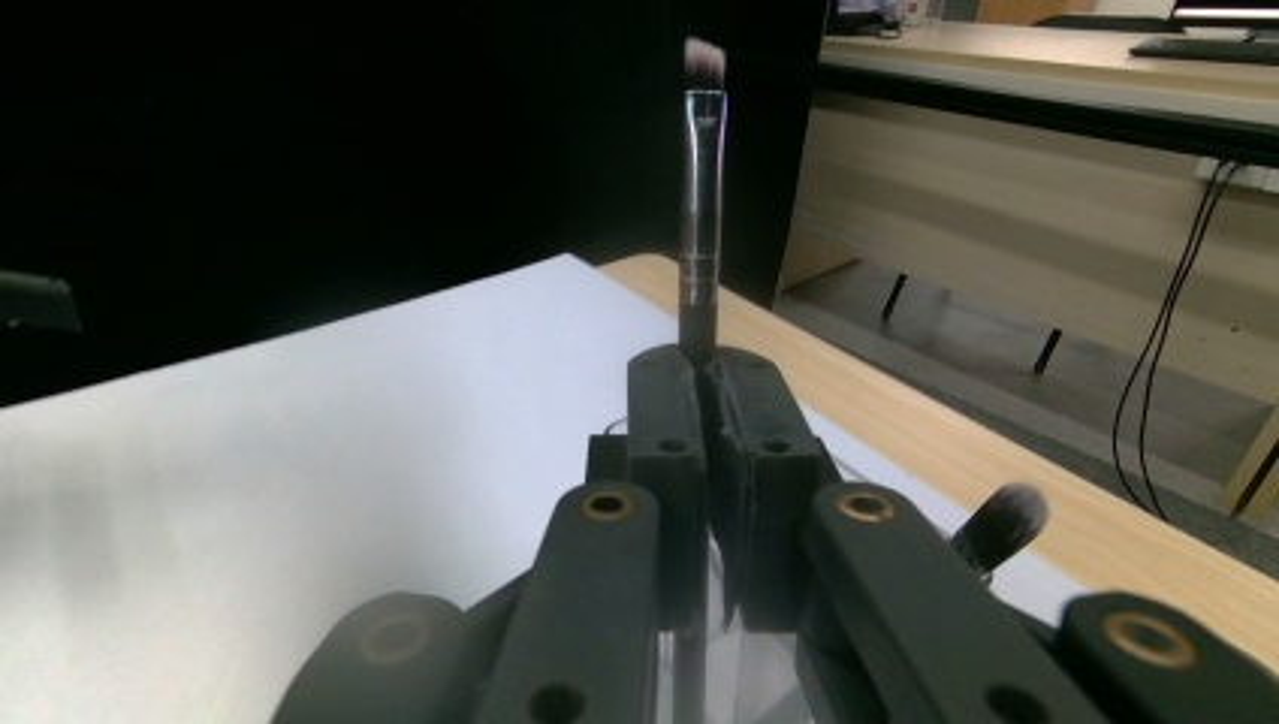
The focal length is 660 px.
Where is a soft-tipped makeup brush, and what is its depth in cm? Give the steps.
Pixel: (704, 55)
Opposite edges: (696, 366), (707, 43)
Apparent span = sqrt((707 - 696)^2 + (366 - 43)^2) = 323 px
Physical span: about 5.3 cm
Distance = focal length * physical span / apparent span = 660 * 5.3 / 323 = 10.8 cm
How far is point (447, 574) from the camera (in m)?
0.319
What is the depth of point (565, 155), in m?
0.992
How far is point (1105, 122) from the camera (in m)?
0.828
